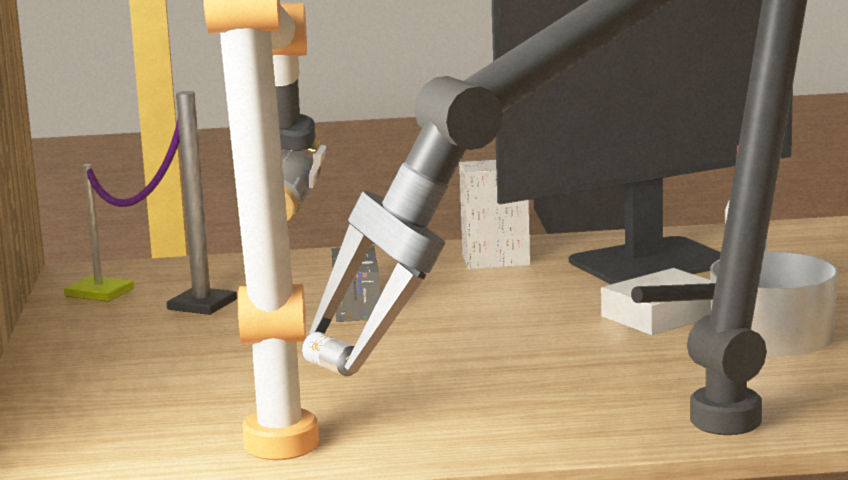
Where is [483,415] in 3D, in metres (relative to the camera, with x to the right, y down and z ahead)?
(0.074, 0.217, 2.129)

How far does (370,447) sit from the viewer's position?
2.05m

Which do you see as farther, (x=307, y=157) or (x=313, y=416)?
(x=307, y=157)

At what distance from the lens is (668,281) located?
2469mm

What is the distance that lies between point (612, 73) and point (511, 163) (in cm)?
20.9

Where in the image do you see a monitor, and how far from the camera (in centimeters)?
[631, 120], 262.1 centimeters

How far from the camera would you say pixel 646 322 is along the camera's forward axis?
7.832 ft

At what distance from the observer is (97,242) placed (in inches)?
104.14

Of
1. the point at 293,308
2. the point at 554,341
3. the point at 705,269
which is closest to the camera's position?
the point at 293,308

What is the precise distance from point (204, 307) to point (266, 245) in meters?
0.64

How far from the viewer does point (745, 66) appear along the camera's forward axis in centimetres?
268.6

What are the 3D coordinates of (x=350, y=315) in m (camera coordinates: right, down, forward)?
(-0.106, 0.109, 2.490)

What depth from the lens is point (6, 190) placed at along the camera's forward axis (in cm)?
252.8

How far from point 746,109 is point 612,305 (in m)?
0.53

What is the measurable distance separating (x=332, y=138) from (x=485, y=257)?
12.844 feet

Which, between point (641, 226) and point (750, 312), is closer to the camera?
point (750, 312)

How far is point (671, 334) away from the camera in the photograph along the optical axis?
2384 mm

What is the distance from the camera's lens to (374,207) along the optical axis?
177.5cm

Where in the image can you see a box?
(491, 220)
